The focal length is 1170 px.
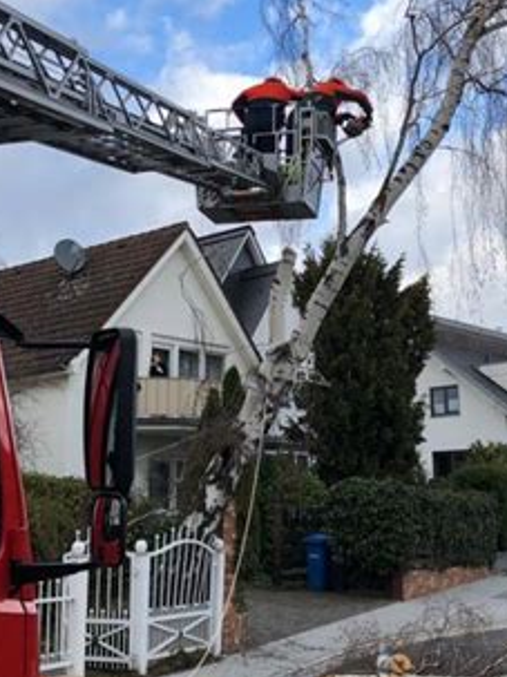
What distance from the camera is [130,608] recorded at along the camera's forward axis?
11.0 metres

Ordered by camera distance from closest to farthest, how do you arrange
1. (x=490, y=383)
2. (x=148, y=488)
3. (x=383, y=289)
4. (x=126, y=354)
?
1. (x=126, y=354)
2. (x=383, y=289)
3. (x=148, y=488)
4. (x=490, y=383)

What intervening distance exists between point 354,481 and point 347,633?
19.2 feet

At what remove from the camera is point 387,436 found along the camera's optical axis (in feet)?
68.3

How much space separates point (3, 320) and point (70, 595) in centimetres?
691

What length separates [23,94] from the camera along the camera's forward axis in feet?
24.8

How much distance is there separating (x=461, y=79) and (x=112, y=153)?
517 centimetres

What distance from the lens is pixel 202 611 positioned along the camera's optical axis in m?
12.1

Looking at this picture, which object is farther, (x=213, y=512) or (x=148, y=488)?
(x=148, y=488)

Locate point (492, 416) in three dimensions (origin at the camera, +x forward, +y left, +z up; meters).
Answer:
(43.42, -8.86, -2.89)

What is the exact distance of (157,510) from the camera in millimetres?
13417

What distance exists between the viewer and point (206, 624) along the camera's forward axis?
40.1 feet

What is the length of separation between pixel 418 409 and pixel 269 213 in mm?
9679

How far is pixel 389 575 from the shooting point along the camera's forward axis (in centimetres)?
1819

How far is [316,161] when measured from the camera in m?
12.3

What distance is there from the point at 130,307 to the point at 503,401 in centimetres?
2059

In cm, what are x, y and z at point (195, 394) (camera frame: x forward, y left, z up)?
(2618, 129, -124)

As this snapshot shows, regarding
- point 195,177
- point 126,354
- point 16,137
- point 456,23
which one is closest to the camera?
point 126,354

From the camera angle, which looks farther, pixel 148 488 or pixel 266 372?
pixel 148 488

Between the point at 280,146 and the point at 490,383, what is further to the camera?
the point at 490,383

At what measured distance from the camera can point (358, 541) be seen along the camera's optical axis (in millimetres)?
18230

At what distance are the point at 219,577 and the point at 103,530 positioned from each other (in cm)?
924

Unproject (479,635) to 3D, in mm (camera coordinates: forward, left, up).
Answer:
(10587, -2029, -2668)
